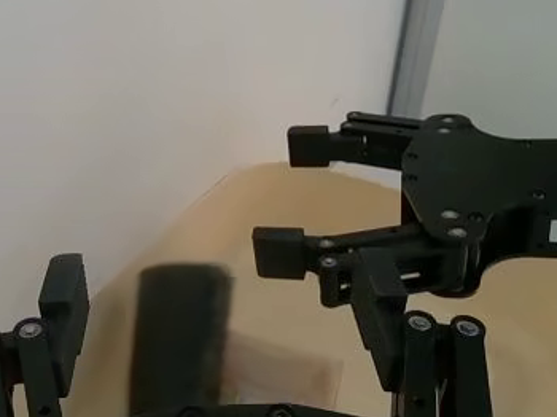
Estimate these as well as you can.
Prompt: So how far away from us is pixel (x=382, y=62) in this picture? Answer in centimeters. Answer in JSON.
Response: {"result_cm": 67}

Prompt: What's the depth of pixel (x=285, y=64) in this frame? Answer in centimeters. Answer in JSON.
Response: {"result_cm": 46}

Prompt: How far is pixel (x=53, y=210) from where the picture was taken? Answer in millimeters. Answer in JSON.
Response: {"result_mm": 295}

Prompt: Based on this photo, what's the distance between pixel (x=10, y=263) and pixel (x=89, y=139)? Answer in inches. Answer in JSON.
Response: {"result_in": 3}

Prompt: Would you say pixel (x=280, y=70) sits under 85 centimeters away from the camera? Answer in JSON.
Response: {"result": true}

